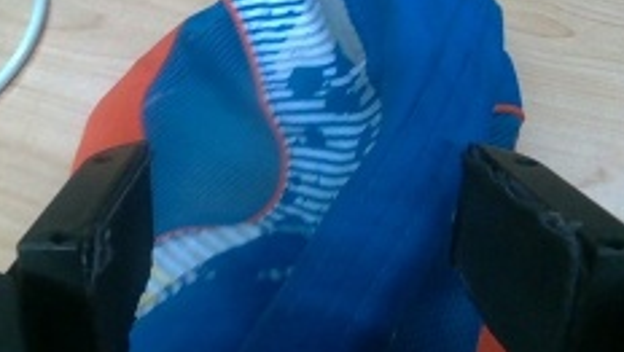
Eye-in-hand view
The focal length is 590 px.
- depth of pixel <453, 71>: 0.126 meters
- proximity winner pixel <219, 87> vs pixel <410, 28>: pixel <410, 28>
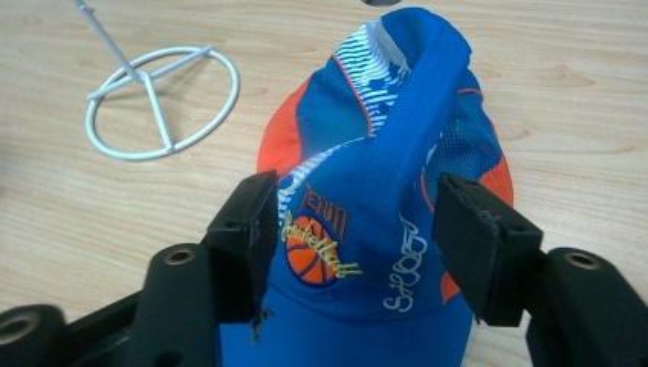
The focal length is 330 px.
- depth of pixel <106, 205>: 0.247 meters
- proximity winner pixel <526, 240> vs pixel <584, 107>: pixel <526, 240>
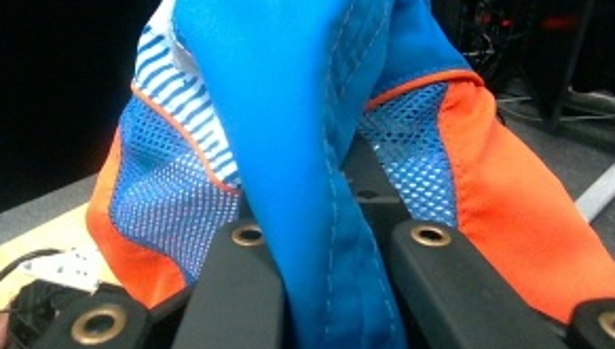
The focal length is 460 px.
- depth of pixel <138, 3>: 1.309 meters
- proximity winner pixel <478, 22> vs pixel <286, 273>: pixel <286, 273>
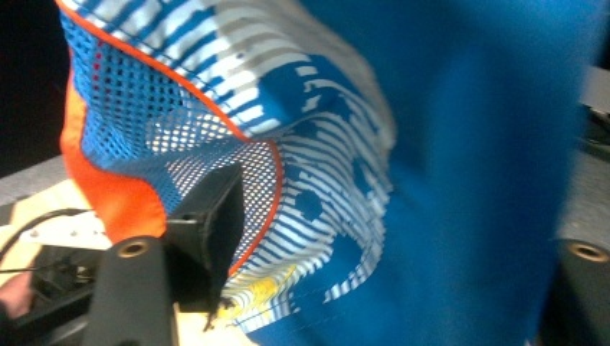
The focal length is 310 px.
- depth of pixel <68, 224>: 0.292 meters
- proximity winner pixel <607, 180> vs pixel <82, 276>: pixel <82, 276>
